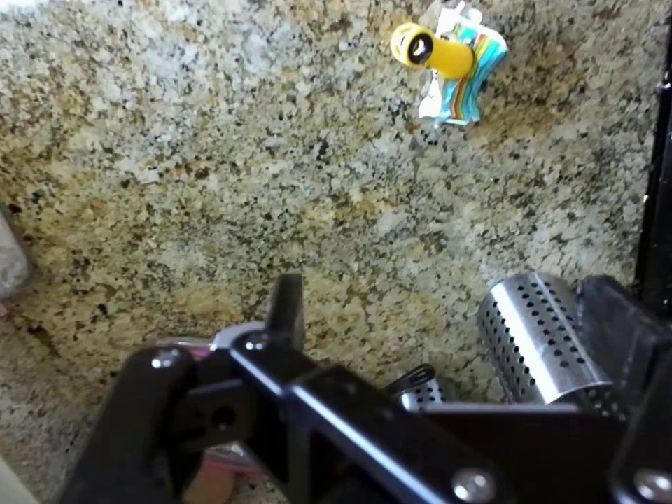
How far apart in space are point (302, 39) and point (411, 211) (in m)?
0.206

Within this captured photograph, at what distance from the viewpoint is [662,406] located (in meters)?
0.087

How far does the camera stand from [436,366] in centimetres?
67.2

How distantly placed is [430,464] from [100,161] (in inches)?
20.37

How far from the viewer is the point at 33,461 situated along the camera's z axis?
2.047 ft

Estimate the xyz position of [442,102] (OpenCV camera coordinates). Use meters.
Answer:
(0.097, -0.137, 0.468)

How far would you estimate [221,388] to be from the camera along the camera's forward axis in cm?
11.2

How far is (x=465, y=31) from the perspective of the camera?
44.5 centimetres

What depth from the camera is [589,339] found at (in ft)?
0.501

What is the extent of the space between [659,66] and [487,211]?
0.209m

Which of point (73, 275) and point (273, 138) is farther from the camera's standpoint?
point (73, 275)

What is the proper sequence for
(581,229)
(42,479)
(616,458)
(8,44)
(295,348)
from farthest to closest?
(42,479) > (581,229) > (8,44) > (295,348) > (616,458)

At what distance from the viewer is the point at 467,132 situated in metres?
0.510

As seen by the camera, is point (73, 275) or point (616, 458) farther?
point (73, 275)

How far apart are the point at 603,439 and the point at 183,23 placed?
46.9cm

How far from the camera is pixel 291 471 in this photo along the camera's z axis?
0.332ft

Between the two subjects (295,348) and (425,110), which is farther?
(425,110)

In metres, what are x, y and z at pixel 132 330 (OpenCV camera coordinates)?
(-0.243, 0.094, 0.621)

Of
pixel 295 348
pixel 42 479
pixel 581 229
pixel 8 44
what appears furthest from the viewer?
pixel 42 479

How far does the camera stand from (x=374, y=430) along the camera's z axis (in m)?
0.082

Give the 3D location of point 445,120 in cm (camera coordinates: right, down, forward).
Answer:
(10.2, -12.3, 47.8)

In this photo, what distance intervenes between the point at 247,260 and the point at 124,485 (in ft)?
1.654

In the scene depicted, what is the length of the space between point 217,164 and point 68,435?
43.1 cm
